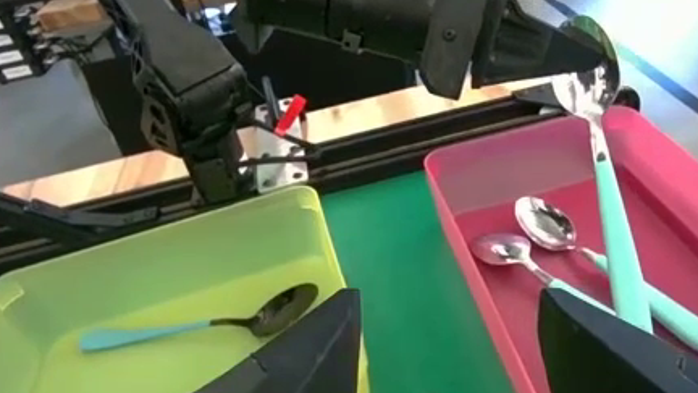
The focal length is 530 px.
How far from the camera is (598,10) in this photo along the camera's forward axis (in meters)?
2.881

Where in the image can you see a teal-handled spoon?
[619, 246]

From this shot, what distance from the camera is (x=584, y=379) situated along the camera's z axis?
8.1 centimetres

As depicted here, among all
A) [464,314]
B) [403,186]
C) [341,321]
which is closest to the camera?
[341,321]

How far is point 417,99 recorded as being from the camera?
25.53 inches

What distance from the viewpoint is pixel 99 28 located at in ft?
4.767

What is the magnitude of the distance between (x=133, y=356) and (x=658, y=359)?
41.4 cm

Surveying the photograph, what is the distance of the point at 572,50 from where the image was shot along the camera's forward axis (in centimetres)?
29.3

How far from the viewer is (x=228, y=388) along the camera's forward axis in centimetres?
6.6

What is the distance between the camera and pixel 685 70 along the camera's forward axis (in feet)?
7.115

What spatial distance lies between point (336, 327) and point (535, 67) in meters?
0.259

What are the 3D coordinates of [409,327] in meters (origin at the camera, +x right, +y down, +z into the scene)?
(0.045, 0.096, 0.379)

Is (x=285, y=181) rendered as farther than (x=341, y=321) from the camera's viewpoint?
Yes

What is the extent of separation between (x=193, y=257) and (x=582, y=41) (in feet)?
1.072

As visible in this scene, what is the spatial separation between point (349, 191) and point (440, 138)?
0.116 meters

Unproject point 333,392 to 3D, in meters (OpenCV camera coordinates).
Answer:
(-0.002, 0.030, 0.079)

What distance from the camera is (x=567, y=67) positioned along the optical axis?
297mm

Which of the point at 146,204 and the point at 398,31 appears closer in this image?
the point at 398,31
